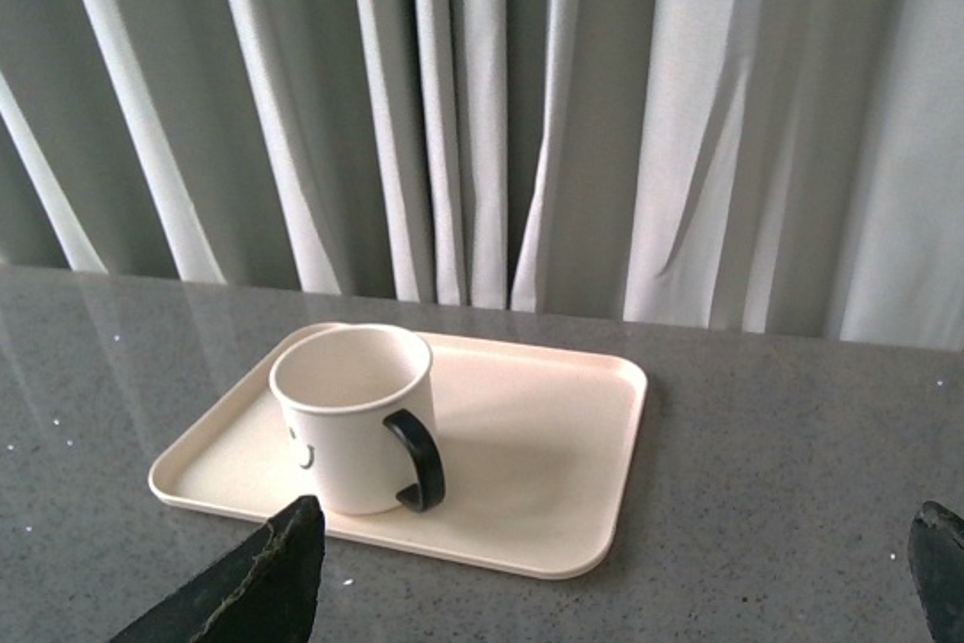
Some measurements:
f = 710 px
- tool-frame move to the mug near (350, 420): Left: 12.2 cm, down: 15.0 cm and forward: 24.0 cm.
